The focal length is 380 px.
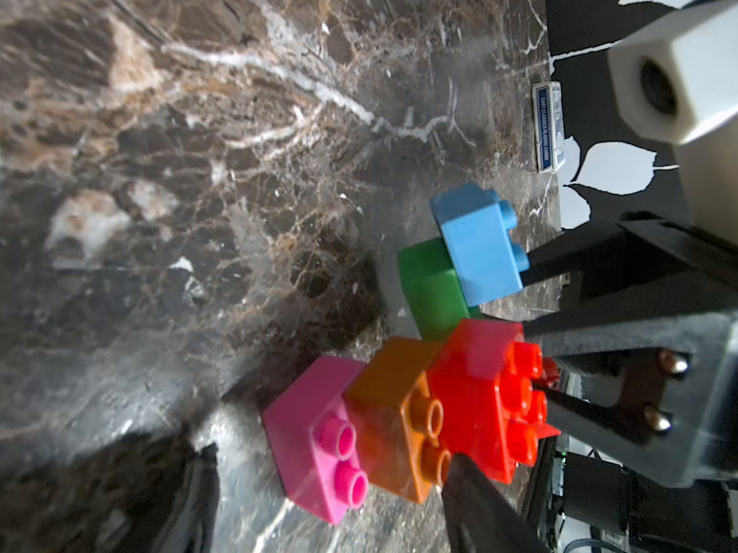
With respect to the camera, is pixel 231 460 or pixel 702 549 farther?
pixel 702 549

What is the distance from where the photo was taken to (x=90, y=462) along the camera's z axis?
7.3 cm

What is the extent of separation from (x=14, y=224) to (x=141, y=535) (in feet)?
0.189

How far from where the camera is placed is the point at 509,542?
0.072 meters

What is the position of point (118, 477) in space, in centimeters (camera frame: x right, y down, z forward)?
(-5.4, 4.1, 7.8)

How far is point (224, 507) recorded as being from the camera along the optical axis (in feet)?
0.332

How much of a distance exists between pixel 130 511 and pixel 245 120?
9.6 centimetres

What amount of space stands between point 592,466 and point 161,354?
0.495 metres

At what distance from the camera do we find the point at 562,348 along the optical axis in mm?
136

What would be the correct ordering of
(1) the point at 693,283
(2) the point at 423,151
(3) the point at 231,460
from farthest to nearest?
1. (2) the point at 423,151
2. (1) the point at 693,283
3. (3) the point at 231,460

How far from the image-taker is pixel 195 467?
8.4 centimetres

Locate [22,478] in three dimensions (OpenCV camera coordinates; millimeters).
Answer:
(-63, 35, 63)

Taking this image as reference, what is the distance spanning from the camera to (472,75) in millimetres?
273

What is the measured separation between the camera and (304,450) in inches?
4.14

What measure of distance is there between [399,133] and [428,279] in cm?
8.0

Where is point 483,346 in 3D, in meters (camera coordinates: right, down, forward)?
(0.034, 0.020, 0.122)

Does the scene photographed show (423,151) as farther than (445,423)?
Yes

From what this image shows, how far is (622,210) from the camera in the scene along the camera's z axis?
0.630 meters

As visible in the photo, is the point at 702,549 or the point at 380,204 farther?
the point at 702,549

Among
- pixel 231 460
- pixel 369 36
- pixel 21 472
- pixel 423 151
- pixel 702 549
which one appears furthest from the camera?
pixel 702 549

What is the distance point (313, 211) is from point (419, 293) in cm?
4.7

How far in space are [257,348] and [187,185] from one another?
0.048 m

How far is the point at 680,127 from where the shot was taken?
123mm
